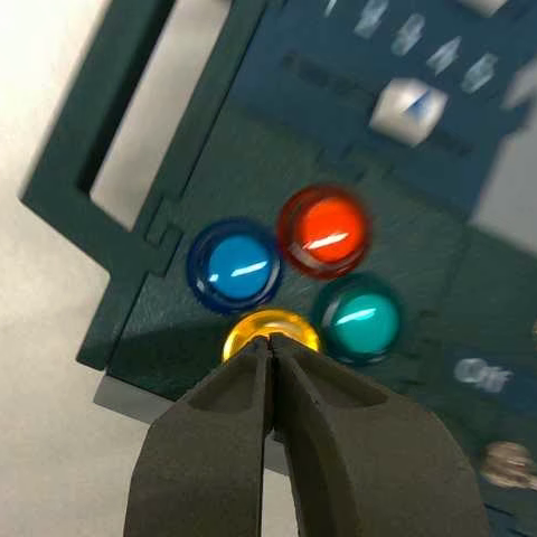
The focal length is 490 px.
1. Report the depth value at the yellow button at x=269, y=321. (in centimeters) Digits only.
16.4
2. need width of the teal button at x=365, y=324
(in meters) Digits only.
0.024
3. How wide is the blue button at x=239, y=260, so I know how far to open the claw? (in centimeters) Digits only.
2.1
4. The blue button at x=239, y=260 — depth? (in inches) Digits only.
6.3
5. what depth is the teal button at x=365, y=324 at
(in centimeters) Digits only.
16.4
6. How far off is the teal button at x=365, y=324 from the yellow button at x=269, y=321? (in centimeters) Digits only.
3.3
